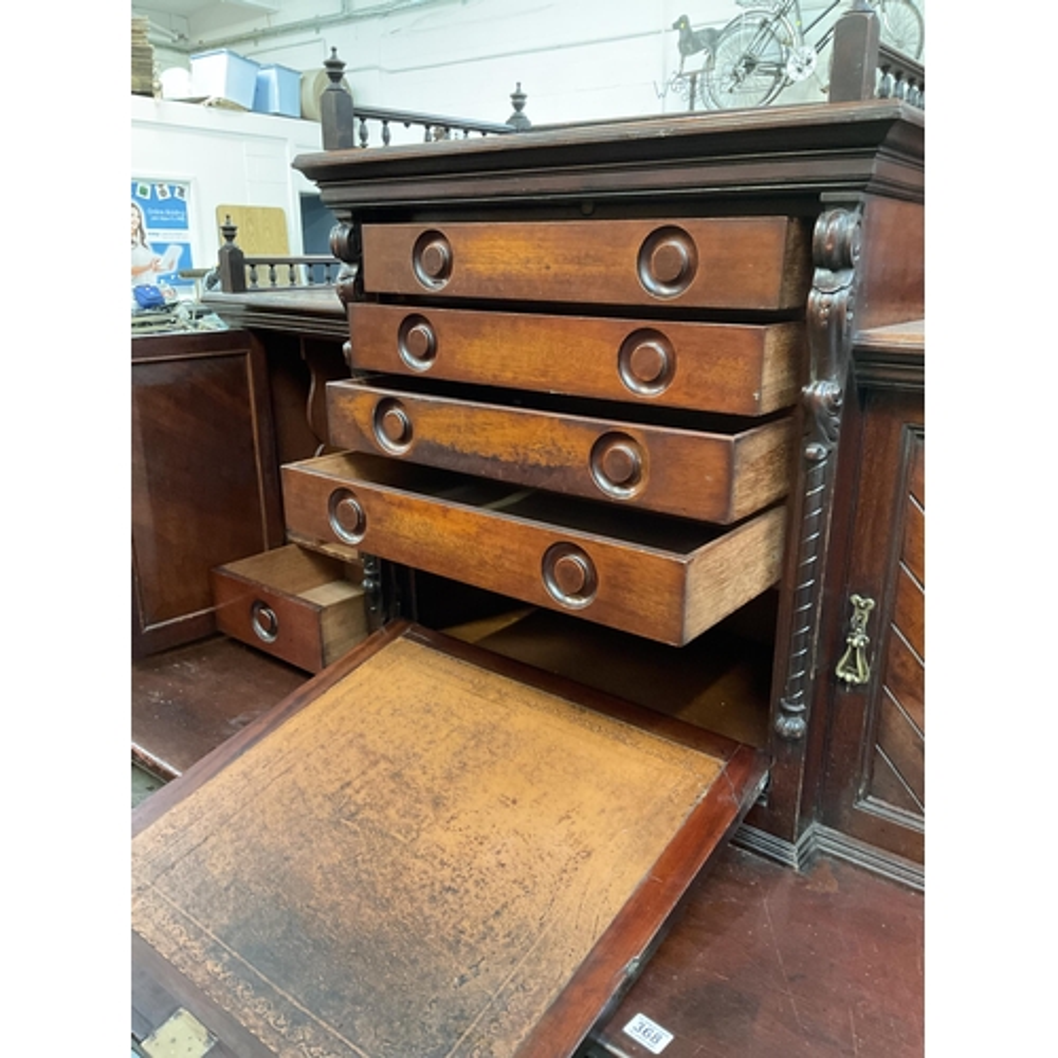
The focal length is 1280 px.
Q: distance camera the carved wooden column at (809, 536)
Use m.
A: about 1.180 meters
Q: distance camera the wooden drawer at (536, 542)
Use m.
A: about 1.187 meters
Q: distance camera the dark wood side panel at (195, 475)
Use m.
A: about 1.745 meters
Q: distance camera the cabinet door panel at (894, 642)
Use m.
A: about 1.214 meters
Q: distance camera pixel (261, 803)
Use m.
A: about 1.278 meters
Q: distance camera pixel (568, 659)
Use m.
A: about 1.562 meters
